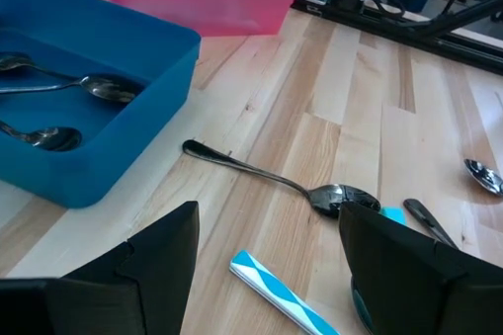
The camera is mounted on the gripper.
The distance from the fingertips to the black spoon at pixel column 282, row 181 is 16.9 centimetres.
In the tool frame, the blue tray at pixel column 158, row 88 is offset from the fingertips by 7.2 centimetres left, 2.4 centimetres up and 14.8 centimetres forward.
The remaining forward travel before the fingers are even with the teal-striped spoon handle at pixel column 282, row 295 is 6.2 centimetres.
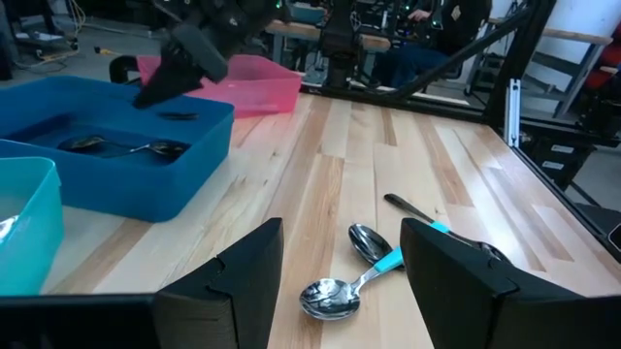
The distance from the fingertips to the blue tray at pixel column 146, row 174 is 22.3 centimetres.
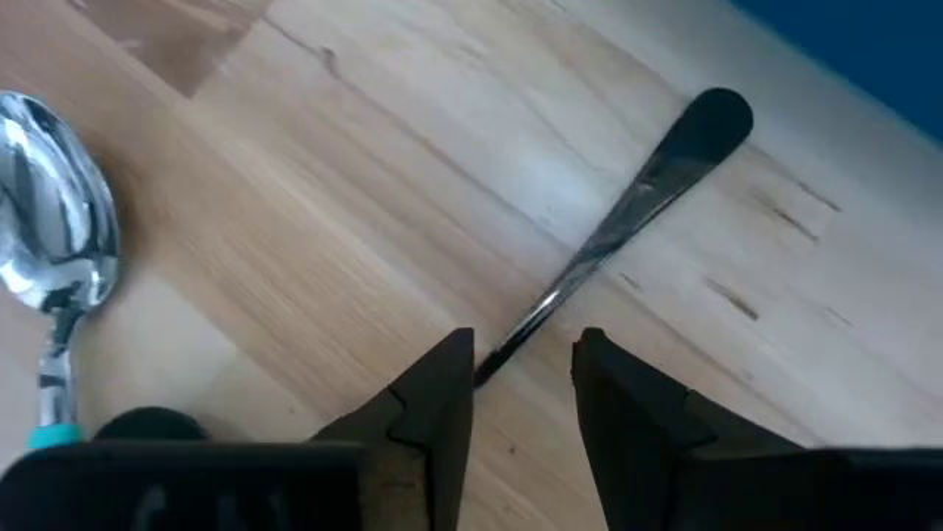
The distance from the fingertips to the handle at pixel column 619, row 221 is 4.7 centimetres.
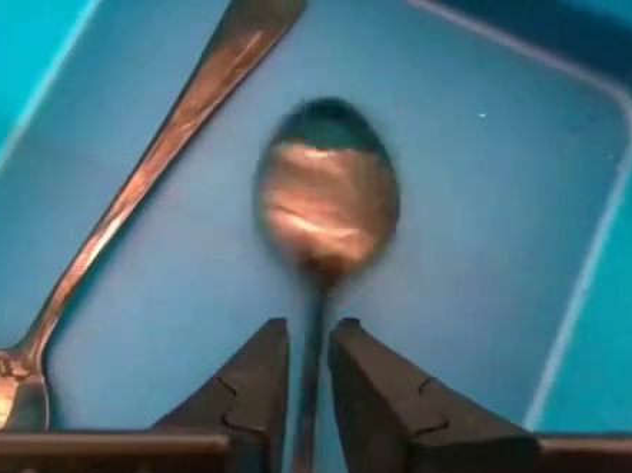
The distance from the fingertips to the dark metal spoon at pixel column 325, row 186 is 4.0 centimetres.
